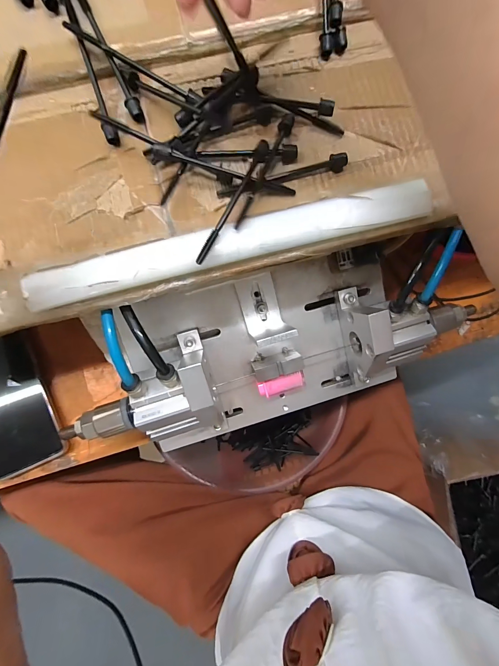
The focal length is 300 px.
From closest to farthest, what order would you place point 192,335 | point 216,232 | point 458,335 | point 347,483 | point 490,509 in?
point 216,232, point 192,335, point 458,335, point 347,483, point 490,509

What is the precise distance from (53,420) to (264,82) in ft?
1.242

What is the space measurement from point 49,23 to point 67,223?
14.1 cm

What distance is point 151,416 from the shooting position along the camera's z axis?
247 mm

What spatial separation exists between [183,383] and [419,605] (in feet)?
0.748

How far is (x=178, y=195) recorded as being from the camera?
0.228m

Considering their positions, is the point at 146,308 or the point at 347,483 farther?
the point at 347,483

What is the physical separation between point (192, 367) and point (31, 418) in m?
0.218

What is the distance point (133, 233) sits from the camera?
226 mm

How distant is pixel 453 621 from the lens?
0.559 feet

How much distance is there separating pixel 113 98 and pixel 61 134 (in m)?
0.048

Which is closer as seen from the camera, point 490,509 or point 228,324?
point 228,324

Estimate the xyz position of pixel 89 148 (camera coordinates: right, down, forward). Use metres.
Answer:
(-0.117, -0.136, 0.235)

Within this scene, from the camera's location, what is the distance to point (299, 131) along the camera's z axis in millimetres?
233

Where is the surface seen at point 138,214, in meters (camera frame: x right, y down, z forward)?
(-0.080, -0.086, 0.227)

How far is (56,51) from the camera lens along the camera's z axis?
9.08 inches

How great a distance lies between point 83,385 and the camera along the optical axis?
34.8 centimetres

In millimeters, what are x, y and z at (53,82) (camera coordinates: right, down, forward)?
(-143, -185, 237)

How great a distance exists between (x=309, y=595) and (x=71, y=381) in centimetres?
32.1

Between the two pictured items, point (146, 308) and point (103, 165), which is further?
point (146, 308)

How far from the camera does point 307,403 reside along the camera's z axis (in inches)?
13.01

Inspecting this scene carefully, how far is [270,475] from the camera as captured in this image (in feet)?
1.819

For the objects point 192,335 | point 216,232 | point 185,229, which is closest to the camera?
point 216,232
